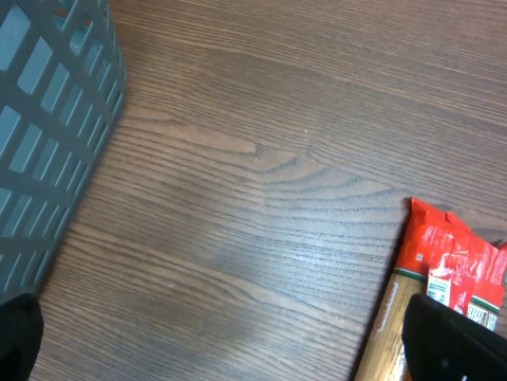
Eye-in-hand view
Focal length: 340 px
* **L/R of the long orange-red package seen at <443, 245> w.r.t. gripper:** Right
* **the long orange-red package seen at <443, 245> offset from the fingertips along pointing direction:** 6.2 inches
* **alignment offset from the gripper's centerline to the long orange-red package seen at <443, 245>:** 7.1 inches to the right, 3.4 inches down
